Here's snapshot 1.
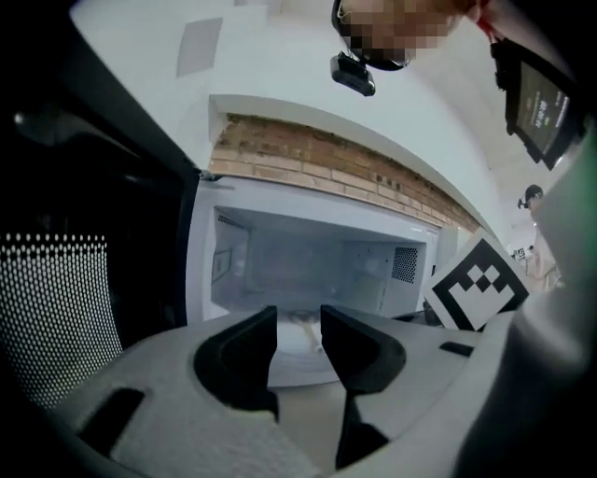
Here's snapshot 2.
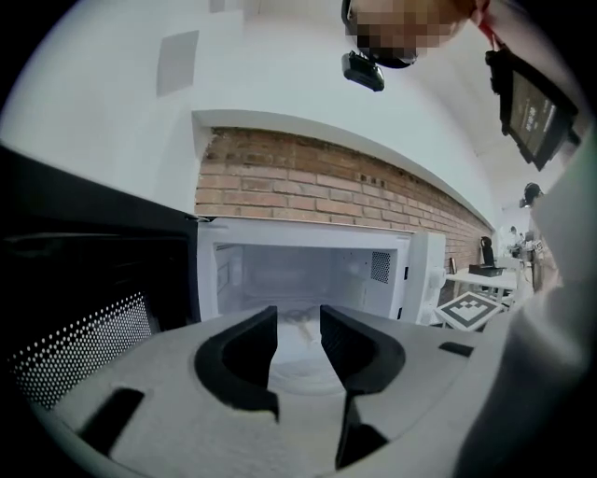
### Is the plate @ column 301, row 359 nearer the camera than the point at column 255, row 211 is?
yep

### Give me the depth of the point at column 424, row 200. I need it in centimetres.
76.7

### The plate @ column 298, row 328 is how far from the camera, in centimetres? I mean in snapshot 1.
23.0

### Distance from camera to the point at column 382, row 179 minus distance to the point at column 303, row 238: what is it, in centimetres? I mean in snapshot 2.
49.3

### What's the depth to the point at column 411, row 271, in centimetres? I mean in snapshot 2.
21.2

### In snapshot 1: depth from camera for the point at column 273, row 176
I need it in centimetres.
48.7

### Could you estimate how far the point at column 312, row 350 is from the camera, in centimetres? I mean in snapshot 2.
20.4

